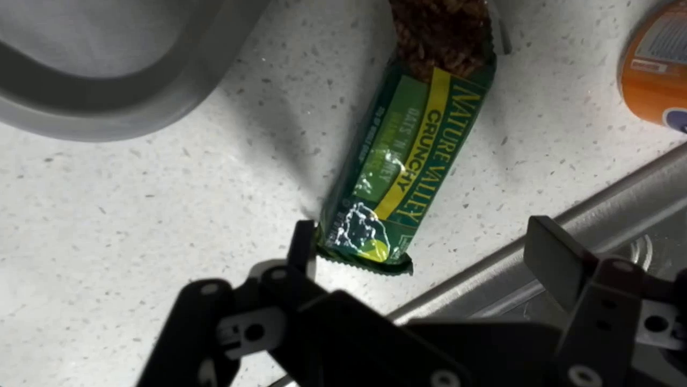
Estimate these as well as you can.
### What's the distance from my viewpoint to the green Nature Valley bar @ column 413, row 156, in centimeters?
16.2 cm

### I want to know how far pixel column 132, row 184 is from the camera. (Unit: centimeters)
17.1 cm

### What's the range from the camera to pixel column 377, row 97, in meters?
0.154 m

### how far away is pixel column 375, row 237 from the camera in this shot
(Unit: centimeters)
17.6 cm

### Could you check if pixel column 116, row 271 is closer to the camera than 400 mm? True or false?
true

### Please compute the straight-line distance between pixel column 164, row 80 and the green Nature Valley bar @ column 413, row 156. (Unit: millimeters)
100 mm

